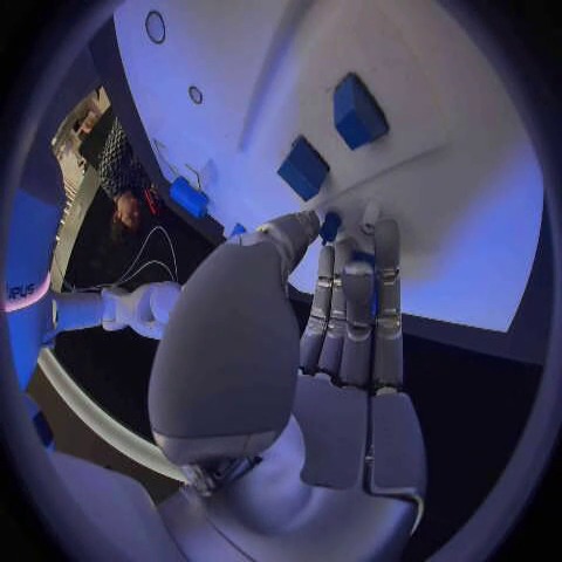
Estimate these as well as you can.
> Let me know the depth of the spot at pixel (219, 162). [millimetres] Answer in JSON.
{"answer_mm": 127}
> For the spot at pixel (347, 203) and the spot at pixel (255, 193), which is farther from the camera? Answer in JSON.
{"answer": "spot at pixel (255, 193)"}
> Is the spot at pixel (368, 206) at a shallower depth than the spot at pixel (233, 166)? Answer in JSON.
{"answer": true}
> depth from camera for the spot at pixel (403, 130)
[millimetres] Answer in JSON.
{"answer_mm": 39}
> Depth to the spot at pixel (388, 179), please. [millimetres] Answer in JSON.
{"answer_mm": 65}
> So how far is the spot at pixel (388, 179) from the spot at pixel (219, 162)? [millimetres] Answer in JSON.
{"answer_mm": 139}
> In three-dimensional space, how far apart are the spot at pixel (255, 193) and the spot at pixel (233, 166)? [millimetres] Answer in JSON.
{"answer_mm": 30}
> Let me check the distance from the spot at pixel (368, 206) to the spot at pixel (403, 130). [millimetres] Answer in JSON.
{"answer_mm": 46}
